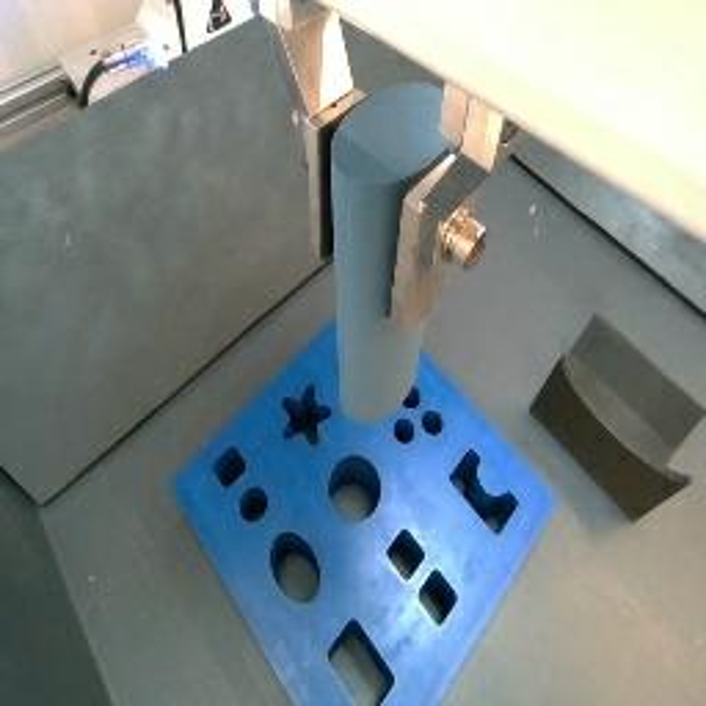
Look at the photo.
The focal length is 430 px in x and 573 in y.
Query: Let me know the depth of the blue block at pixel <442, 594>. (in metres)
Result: 0.343
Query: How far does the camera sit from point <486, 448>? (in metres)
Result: 0.373
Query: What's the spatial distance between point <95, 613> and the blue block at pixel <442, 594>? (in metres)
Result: 0.288
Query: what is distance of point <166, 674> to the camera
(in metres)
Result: 0.341
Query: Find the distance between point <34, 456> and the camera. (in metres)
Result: 0.377
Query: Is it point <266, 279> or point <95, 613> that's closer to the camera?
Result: point <95, 613>
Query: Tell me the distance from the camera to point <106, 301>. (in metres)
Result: 0.389
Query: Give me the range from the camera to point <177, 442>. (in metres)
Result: 0.422
